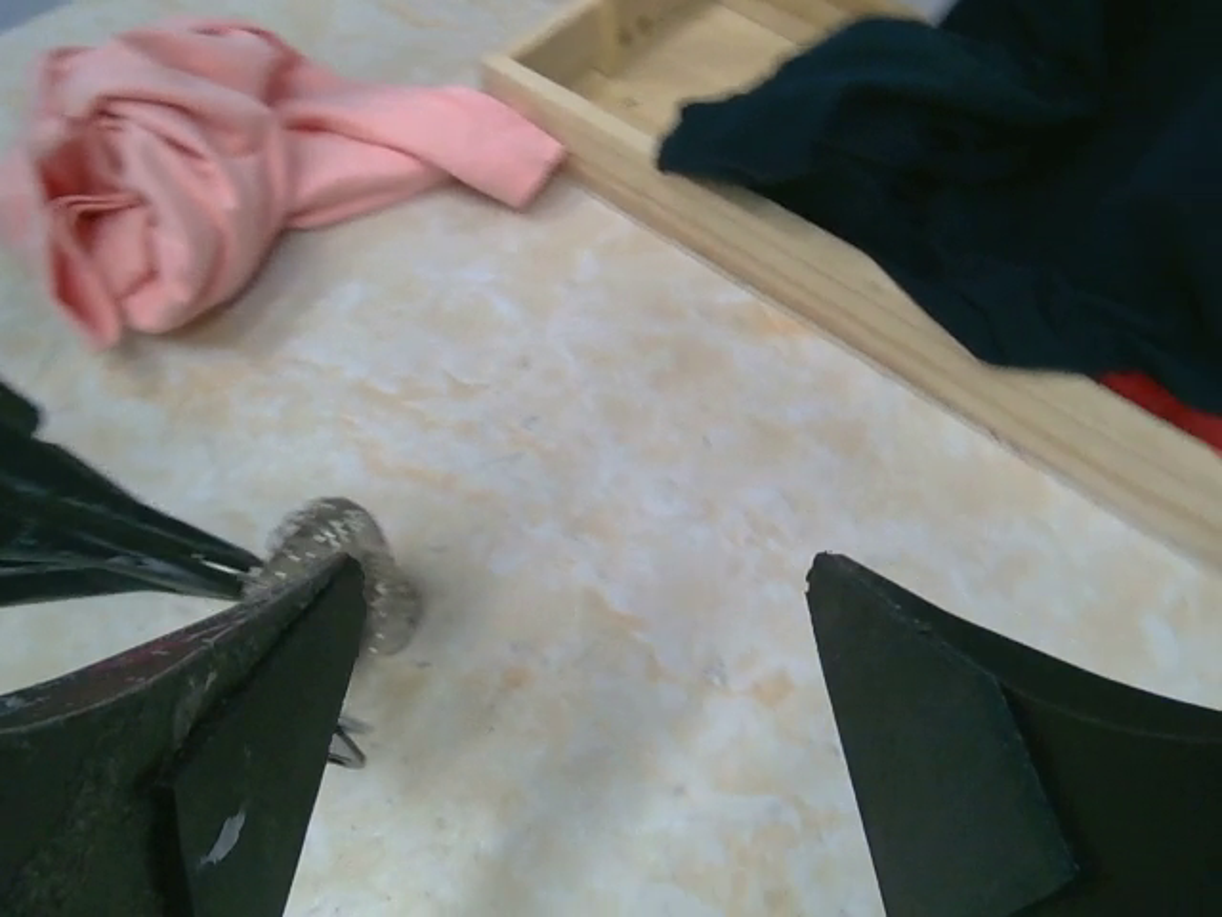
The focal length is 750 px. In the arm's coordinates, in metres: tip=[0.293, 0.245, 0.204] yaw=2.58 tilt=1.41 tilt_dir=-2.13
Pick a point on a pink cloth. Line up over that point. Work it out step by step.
Pink cloth: pixel (180, 142)
Spot straight below the gripper: (576, 747)
Error right in the picture ≈ -0.207 m
Error up in the picture ≈ 0.269 m
Picture right, in the arm's axes = (cos(yaw), sin(yaw)) = (cos(2.58), sin(2.58)) = (-0.846, 0.533)
Picture up, in the arm's axes = (-sin(yaw), cos(yaw)) = (-0.533, -0.846)
Move = error right × picture right + error up × picture up = -0.207 × (-0.846, 0.533) + 0.269 × (-0.533, -0.846) = (0.032, -0.338) m
Target = tip + move = (0.293, 0.245) + (0.032, -0.338) = (0.325, -0.093) m
Length of the move = √(0.032² + (-0.338)²) = 0.340 m
Lined up before the move (within 0.02 m)? 0.340 ≥ 0.02, so no
